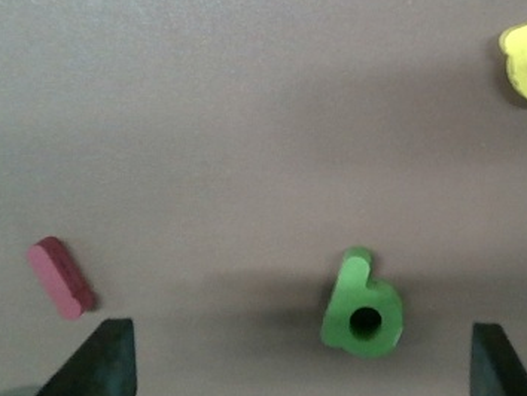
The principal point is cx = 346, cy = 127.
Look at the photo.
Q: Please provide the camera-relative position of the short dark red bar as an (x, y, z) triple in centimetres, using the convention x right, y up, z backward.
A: (-9.4, -4.9, -19.0)
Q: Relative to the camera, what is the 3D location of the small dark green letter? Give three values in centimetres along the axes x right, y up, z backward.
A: (0.5, -5.9, -18.7)
